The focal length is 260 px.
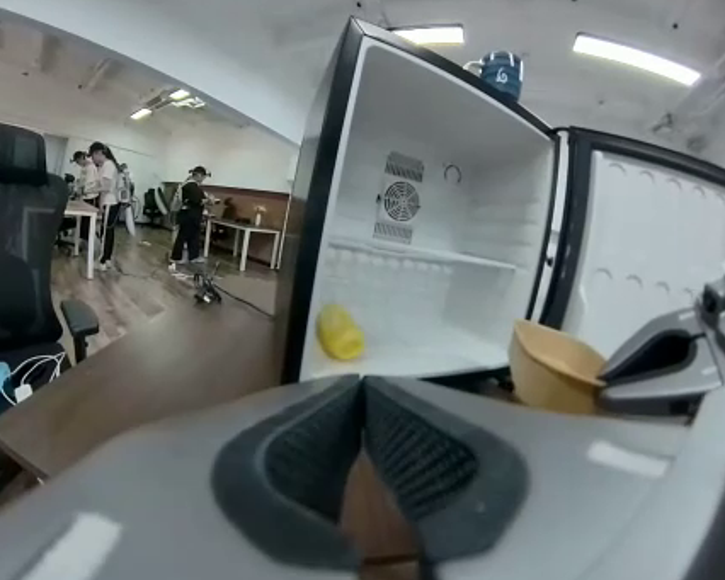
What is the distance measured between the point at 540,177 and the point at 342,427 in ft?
1.64

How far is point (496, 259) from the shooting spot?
1.583ft

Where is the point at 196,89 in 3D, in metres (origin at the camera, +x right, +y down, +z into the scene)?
(-1.774, -2.063, 1.896)

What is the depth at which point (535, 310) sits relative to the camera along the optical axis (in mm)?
410

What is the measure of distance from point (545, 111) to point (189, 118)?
6.03 meters

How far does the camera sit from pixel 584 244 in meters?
0.34

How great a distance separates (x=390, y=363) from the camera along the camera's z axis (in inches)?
15.02

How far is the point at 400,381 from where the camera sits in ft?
0.35

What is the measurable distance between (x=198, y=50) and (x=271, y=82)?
3.788 ft

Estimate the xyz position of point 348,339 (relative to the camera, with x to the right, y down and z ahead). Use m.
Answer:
(-0.019, 0.065, 0.340)

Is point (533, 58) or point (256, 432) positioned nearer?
point (256, 432)

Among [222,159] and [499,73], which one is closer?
[499,73]

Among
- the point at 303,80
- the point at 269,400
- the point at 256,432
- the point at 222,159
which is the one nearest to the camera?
the point at 256,432

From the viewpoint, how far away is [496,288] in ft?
1.58

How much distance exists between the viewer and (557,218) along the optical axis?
38.3 cm

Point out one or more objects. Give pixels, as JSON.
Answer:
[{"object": "container", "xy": [557, 361]}]

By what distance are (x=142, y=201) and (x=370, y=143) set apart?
559.5 centimetres

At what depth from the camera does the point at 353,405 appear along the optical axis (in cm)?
11.0
